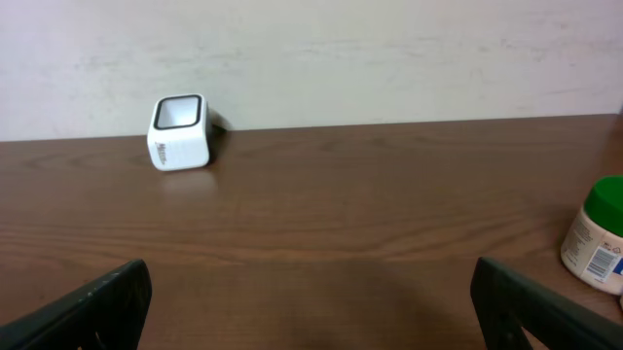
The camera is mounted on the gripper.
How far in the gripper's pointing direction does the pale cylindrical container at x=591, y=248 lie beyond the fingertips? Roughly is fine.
approximately 143 millimetres
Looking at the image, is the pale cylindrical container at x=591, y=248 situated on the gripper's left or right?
right
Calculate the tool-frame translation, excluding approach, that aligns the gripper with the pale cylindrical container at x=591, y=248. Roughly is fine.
237 millimetres to the right / 95 millimetres down
